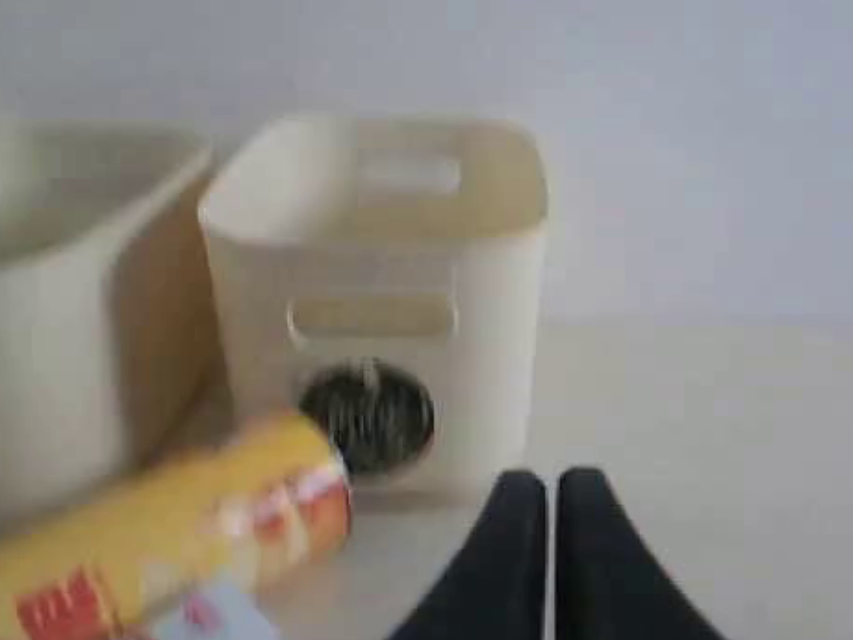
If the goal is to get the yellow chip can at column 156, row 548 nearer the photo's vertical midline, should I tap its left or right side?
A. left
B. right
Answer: A
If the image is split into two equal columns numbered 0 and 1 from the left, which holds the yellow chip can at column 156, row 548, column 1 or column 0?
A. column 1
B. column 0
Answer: B
